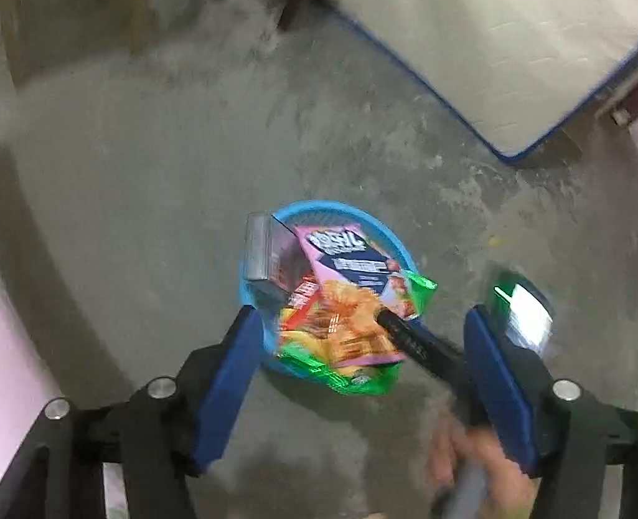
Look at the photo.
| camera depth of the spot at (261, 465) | 21.6 inches. |
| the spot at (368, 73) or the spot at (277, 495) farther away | The spot at (368, 73). |
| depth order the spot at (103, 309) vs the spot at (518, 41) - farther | The spot at (518, 41). |
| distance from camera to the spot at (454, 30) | 36.1 inches. |
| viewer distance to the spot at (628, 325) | 41.3 inches. |
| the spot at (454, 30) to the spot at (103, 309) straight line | 43.7 inches. |
